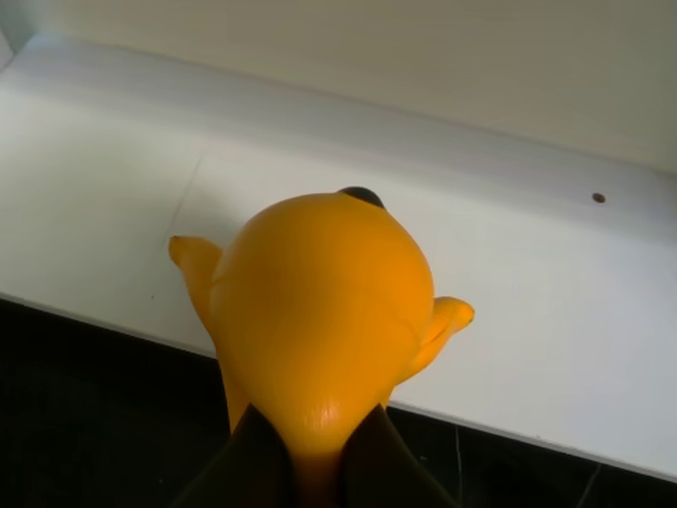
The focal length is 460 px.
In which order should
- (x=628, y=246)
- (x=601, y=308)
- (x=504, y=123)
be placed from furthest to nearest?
(x=504, y=123) → (x=628, y=246) → (x=601, y=308)

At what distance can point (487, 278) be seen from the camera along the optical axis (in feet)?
0.867

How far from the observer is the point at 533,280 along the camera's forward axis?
268mm

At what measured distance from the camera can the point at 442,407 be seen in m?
0.225

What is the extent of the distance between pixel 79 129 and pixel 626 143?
0.350 metres

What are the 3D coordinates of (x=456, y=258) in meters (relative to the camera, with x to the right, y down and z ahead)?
(0.065, 0.003, 0.268)

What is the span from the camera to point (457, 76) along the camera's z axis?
0.954 ft

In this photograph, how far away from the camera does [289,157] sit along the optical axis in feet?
0.945

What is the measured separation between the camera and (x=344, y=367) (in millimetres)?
81

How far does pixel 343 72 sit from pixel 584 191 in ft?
0.560

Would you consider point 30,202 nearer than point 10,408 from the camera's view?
Yes

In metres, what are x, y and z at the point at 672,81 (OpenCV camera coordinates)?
(0.181, -0.095, 0.272)

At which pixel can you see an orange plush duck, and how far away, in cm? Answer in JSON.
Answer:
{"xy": [323, 305], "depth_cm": 8.5}

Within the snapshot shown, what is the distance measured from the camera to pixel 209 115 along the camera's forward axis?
0.297 metres

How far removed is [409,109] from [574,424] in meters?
0.210

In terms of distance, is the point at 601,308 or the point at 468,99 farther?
the point at 468,99

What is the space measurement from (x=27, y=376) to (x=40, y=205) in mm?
123

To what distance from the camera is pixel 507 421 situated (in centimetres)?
22.7
